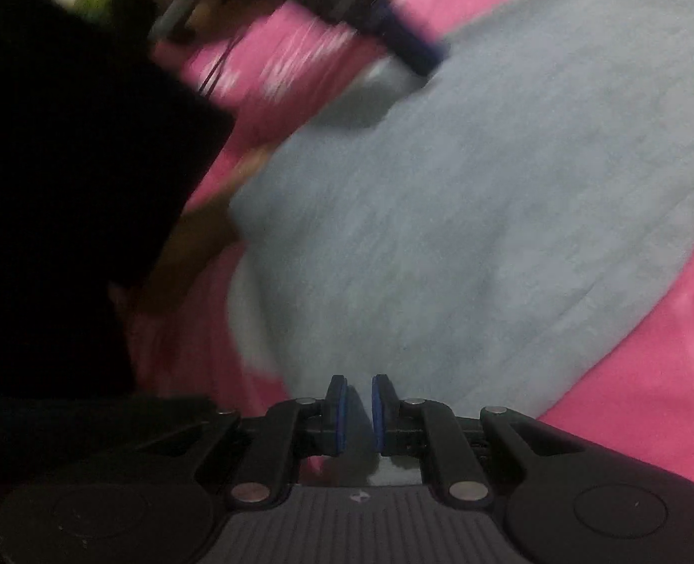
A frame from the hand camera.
### What's the distance from my viewpoint to pixel [485, 368]?
14.6 centimeters

### Estimate depth: pixel [500, 355].
14.5 centimeters

### What's the depth to pixel [403, 433]?
8.8 centimeters

### I need the depth offset of pixel [681, 278] relative to pixel [249, 474], please.
5.8 centimeters

### Estimate depth: pixel [436, 470].
6.4 centimeters

### Estimate the distance from the camera to pixel [643, 506].
4.1 centimeters

### How far does pixel [643, 506] sit from pixel [403, 433]?
6.0 centimeters

